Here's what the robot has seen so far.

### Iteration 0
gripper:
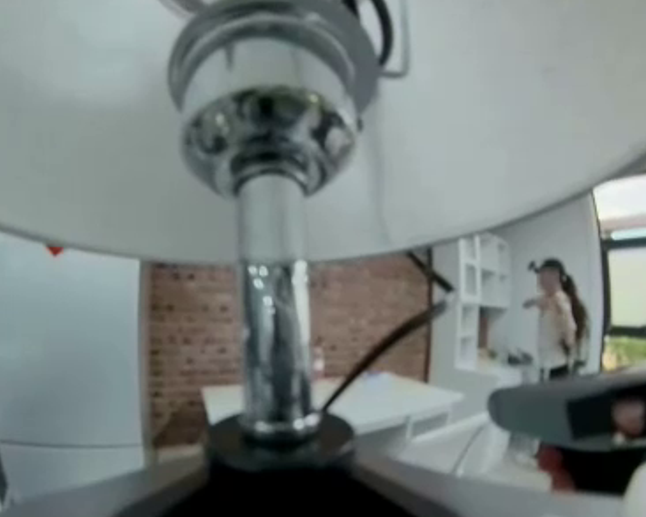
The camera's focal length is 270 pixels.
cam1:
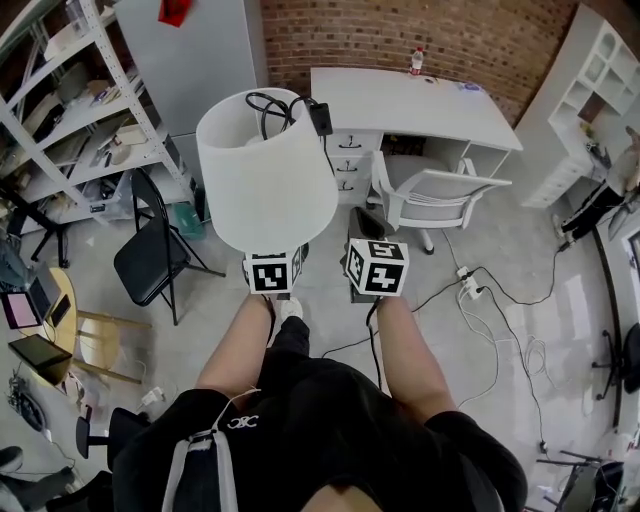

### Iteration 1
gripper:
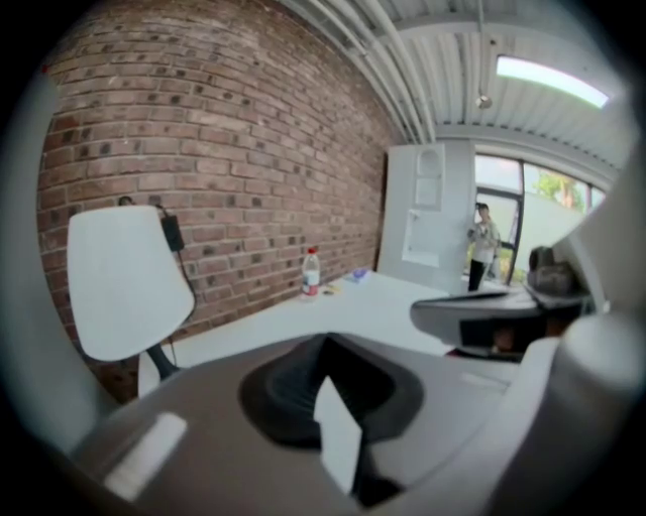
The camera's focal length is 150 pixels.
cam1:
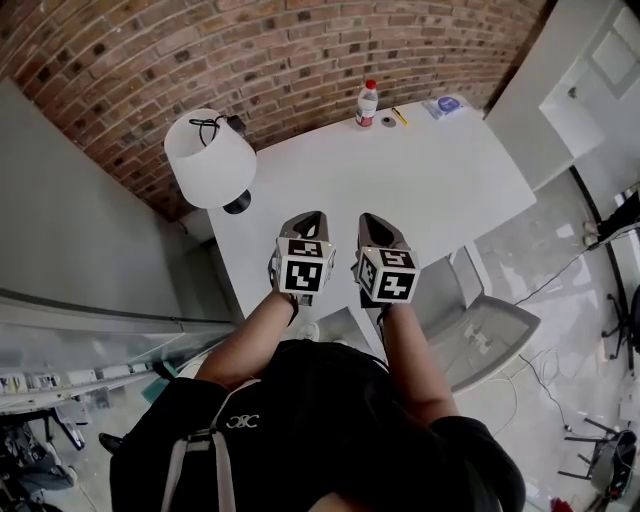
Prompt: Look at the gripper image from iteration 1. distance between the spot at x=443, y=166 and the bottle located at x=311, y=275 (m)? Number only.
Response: 1.49

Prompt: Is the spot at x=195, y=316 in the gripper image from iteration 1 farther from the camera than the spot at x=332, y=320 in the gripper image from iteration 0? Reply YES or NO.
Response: NO

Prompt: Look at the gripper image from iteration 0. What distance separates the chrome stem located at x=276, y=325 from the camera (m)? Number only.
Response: 0.07

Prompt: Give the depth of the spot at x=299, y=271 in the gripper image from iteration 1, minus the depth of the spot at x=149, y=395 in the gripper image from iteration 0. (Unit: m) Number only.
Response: -0.22

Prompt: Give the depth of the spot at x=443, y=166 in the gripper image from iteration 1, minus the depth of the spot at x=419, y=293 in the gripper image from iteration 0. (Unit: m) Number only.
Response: -1.13

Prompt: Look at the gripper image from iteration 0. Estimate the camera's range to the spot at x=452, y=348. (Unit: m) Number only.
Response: 1.89

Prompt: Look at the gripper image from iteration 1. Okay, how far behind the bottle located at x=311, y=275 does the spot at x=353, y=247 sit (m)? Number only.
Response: 0.64

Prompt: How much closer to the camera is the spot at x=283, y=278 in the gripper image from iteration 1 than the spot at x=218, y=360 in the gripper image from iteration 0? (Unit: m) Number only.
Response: 0.53

